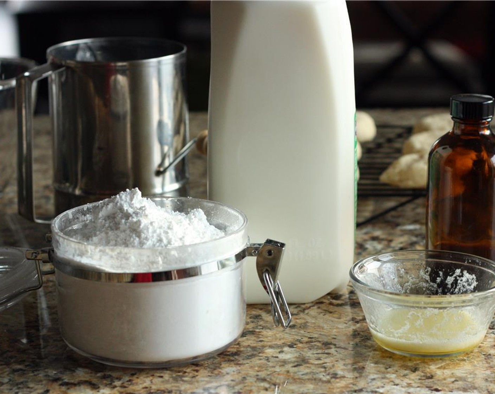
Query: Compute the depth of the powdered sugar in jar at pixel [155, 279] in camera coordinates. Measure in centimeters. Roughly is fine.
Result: 66
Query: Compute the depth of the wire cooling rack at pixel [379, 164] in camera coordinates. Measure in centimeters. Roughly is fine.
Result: 110
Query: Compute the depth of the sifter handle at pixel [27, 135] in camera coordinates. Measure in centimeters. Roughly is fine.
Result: 90
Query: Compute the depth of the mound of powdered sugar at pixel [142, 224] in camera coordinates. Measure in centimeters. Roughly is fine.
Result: 68
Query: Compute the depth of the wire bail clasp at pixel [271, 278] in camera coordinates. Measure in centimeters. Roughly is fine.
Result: 72
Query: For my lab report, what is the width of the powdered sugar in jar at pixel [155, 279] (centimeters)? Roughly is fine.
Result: 10
